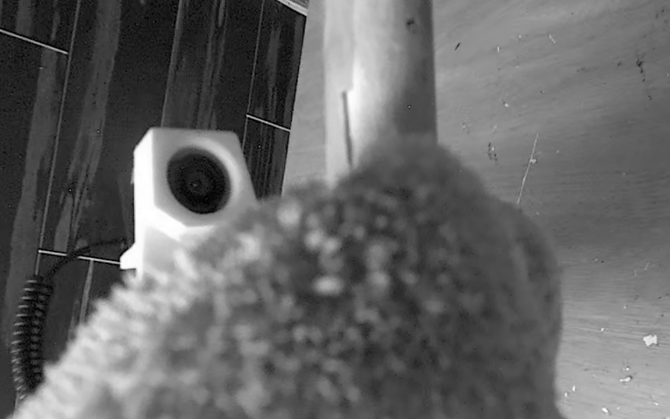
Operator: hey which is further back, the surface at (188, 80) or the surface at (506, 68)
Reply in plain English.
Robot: Measured from the camera, the farther of the surface at (188, 80) and the surface at (506, 68) is the surface at (188, 80).
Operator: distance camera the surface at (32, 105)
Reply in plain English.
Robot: In this image, the depth of the surface at (32, 105) is roughly 69.8 centimetres.
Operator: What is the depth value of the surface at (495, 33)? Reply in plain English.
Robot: Seen from the camera, the surface at (495, 33) lies at a depth of 42.3 centimetres.
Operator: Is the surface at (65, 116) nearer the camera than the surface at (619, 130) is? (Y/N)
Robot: N.
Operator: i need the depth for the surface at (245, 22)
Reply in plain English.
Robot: The camera is separated from the surface at (245, 22) by 83.7 centimetres.
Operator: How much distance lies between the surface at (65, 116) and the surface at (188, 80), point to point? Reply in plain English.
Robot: Going straight from the surface at (65, 116) to the surface at (188, 80) covers 16.4 centimetres.
